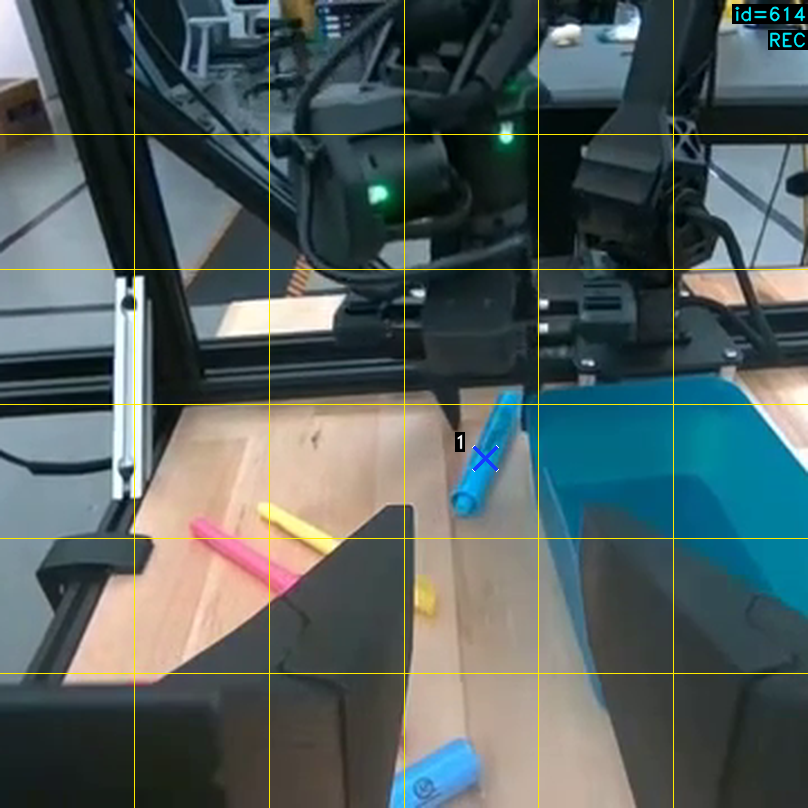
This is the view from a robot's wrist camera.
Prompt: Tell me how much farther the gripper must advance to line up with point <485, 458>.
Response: Approx. 32.8 cm.

